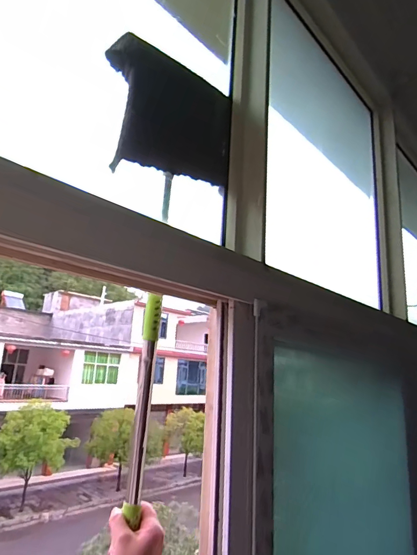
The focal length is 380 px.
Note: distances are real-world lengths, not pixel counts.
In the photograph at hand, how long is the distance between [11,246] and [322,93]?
1117 millimetres

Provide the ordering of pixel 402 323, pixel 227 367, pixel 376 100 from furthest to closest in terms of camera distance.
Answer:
pixel 376 100
pixel 402 323
pixel 227 367

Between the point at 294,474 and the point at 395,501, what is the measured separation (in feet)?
0.964

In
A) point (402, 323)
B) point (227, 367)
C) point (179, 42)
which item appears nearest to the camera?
point (227, 367)

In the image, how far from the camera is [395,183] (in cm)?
113.2

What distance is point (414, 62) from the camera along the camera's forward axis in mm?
1123

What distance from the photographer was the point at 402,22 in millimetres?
1102

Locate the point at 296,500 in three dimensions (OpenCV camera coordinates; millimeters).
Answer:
(256, 647, 1109)

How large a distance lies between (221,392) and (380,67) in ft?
3.796

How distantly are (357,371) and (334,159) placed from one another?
654 mm

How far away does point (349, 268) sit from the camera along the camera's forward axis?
46.62 inches

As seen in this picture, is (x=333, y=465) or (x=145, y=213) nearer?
(x=145, y=213)

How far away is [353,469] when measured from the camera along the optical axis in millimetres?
1025

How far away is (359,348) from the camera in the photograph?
1117 millimetres

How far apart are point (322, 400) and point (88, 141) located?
980mm

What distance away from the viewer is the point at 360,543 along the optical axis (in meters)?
0.955

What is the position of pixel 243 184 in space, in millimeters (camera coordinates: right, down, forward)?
(59, -159, 651)

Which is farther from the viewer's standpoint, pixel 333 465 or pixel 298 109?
pixel 298 109

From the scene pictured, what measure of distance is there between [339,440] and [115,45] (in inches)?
42.55

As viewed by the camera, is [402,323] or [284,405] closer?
[402,323]

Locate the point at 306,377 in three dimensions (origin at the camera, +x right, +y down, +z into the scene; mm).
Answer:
(312, 317, 1215)

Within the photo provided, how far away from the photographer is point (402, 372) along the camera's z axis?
3.291ft

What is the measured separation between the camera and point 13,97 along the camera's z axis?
0.470m
